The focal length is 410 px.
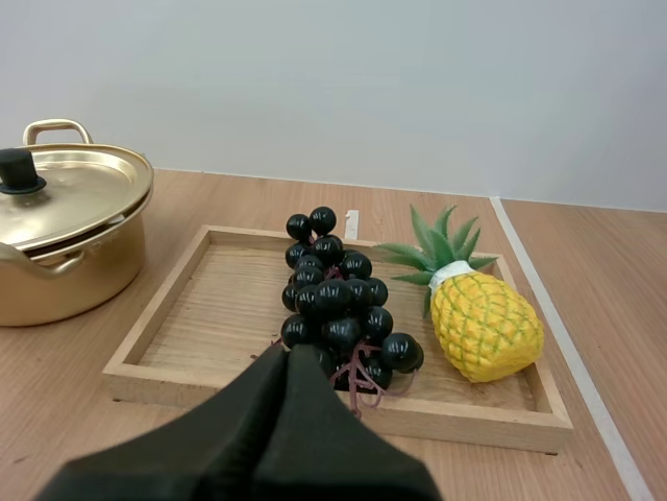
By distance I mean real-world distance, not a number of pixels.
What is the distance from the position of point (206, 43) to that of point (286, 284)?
0.871ft

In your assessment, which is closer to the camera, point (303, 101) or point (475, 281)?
point (475, 281)

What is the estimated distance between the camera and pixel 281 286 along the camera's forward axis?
0.32 m

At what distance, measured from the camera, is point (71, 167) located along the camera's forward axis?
12.93 inches

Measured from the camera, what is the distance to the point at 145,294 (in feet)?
1.03

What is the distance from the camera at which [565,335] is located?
0.994 feet

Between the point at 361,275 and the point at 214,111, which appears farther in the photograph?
the point at 214,111

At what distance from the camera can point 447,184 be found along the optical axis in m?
0.47

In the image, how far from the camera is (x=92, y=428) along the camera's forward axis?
226 mm

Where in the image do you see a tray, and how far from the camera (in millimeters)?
(199, 303), 299 millimeters

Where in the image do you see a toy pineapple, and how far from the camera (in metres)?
(485, 325), 0.225 metres

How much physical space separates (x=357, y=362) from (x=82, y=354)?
0.18 meters

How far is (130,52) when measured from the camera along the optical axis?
41.4 cm

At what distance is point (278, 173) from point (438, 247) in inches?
10.39

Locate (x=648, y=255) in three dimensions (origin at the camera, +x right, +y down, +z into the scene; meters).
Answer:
(0.310, 0.001, 0.396)

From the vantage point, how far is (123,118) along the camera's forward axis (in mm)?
458

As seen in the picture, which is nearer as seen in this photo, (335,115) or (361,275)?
(361,275)

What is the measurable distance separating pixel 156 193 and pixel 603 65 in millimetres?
475

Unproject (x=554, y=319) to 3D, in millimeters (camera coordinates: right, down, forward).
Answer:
(172, 52, 316)
